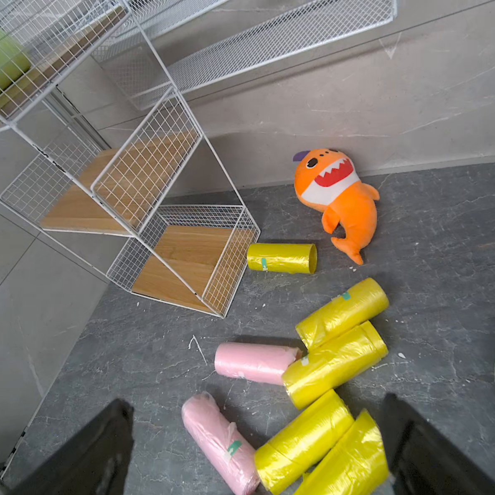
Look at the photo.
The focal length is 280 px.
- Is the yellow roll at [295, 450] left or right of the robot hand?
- Right, I think.
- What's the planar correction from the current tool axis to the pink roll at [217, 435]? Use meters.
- The gripper should go 0.064 meters left and 0.296 meters down.
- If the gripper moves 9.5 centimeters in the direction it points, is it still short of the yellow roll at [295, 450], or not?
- Yep
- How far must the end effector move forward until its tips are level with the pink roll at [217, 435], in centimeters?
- Roughly 17.6 centimeters ahead of the tips.
